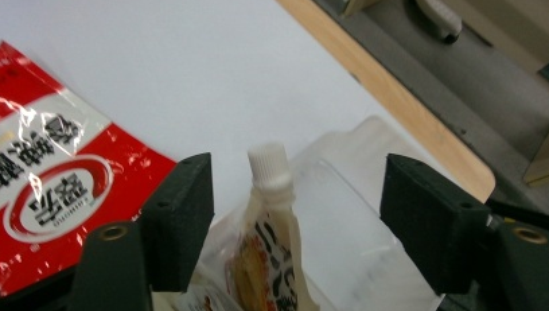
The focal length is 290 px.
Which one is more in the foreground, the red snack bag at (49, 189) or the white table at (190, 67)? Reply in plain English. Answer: the red snack bag
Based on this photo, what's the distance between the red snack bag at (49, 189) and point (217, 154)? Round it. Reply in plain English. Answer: Straight line: 15 cm.
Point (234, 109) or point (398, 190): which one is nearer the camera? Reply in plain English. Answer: Point (398, 190) is closer to the camera.
